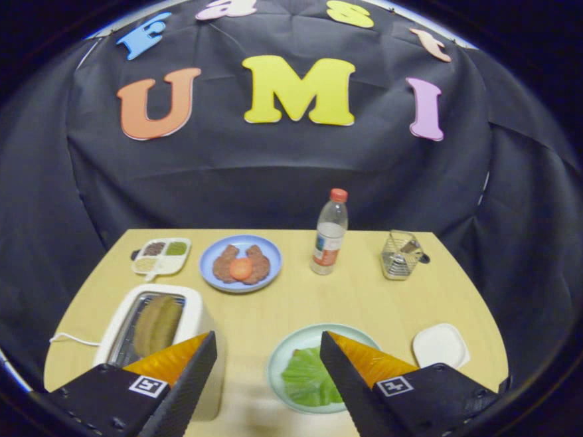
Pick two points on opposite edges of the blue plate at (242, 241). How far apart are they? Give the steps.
Actual span ≈ 20.4 cm
Edge pixels: (200, 263), (281, 263)
Span in pixels = 281 - 200 = 81 px
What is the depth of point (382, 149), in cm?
60.8
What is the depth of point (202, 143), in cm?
59.7
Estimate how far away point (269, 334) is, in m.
0.370
